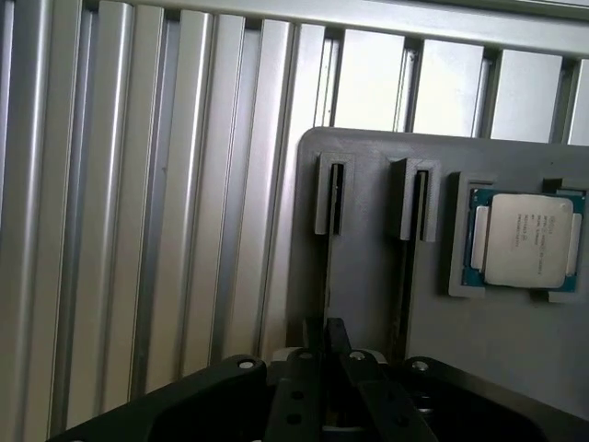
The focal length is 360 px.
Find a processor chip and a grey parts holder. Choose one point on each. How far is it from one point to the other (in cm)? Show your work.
Processor chip: pixel (525, 235), depth ≈ 16.2 cm
Grey parts holder: pixel (381, 271), depth ≈ 17.7 cm
Gap in the image plane ≈ 6.4 cm
Depth gap = 17.7 - 16.2 = 1.5 cm
Total distance = sqrt(gap in the image plane^2 + depth gap^2) = sqrt(6.4^2 + 1.5^2) = 6.6 cm
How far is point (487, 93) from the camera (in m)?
0.182
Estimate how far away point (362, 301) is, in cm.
17.8
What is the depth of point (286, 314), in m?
0.183
